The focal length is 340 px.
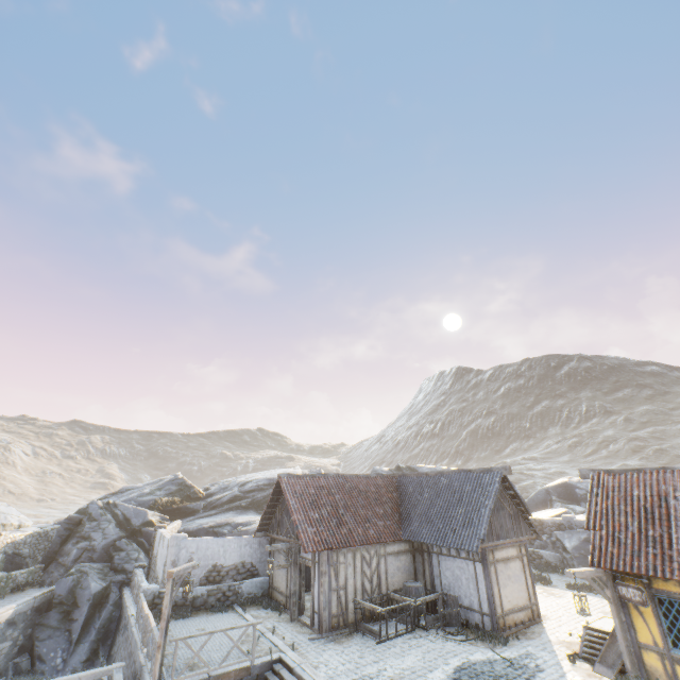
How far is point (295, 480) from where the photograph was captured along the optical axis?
17.5 metres

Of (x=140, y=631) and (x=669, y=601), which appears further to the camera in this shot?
(x=140, y=631)

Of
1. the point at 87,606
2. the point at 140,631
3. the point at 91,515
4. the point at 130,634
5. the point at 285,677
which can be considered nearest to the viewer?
the point at 285,677

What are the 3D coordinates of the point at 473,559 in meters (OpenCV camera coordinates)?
(5.63, 9.26, 14.34)

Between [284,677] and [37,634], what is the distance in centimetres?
1684

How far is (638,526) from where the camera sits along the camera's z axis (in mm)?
10953

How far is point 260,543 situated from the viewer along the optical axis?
18.9m

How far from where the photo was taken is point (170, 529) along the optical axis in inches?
950

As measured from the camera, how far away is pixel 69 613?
62.9 ft

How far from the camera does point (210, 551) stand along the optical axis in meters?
17.9

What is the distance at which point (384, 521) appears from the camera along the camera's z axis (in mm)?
17281

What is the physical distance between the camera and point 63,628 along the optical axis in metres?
18.6

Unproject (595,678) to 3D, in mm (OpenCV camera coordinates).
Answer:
(7674, 10163, 10211)

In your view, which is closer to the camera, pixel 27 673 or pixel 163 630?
pixel 163 630

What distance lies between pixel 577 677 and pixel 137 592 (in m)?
19.4

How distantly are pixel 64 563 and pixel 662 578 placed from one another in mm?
30528

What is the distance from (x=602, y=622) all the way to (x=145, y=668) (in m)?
16.0

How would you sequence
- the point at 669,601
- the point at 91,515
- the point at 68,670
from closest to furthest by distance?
the point at 669,601 → the point at 68,670 → the point at 91,515

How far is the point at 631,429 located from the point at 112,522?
290 feet

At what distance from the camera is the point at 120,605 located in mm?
20000

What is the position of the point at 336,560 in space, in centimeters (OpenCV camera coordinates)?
(-16, 952, 1468)

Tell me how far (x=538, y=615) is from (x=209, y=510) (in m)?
26.5

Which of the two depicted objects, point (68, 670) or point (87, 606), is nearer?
point (68, 670)
